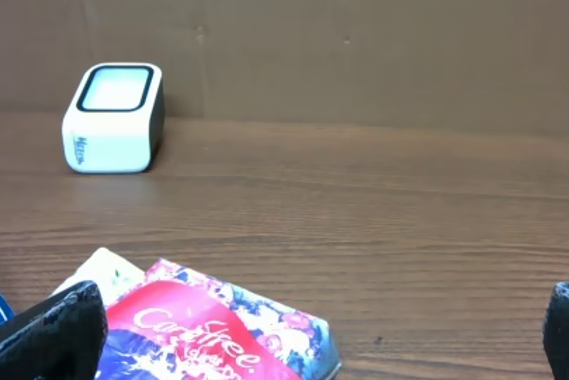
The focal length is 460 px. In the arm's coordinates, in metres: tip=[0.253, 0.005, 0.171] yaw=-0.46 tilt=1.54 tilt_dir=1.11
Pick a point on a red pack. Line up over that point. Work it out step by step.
Red pack: at (221, 339)
Where the gripper would land: below the picture
Error right in the picture ≈ -0.048 m
Error up in the picture ≈ 0.091 m
Picture right, in the arm's axes = (cos(yaw), sin(yaw)) = (cos(-0.46), sin(-0.46)) = (0.896, -0.444)
Picture up, in the arm's axes = (-sin(yaw), cos(yaw)) = (0.444, 0.896)
Move = error right × picture right + error up × picture up = -0.048 × (0.896, -0.444) + 0.091 × (0.444, 0.896) = (-0.003, 0.103) m
New position = tip + move = (0.253, 0.005) + (-0.003, 0.103) = (0.250, 0.108) m
Length of the move = √((-0.003)² + 0.103²) = 0.103 m
Lined up before moving (within 0.02 m)? 0.103 ≥ 0.02, so no
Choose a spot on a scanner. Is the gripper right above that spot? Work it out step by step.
Scanner: at (113, 118)
Where the gripper would land: below the picture
Error right in the picture ≈ -0.217 m
Error up in the picture ≈ 0.367 m
Picture right, in the arm's axes = (cos(yaw), sin(yaw)) = (cos(-0.46), sin(-0.46)) = (0.896, -0.444)
Picture up, in the arm's axes = (-sin(yaw), cos(yaw)) = (0.444, 0.896)
Move = error right × picture right + error up × picture up = -0.217 × (0.896, -0.444) + 0.367 × (0.444, 0.896) = (-0.031, 0.425) m
New position = tip + move = (0.253, 0.005) + (-0.031, 0.425) = (0.222, 0.430) m
Length of the move = √((-0.031)² + 0.425²) = 0.426 m
Lined up (within 0.02 m)? 0.426 ≥ 0.02, so no
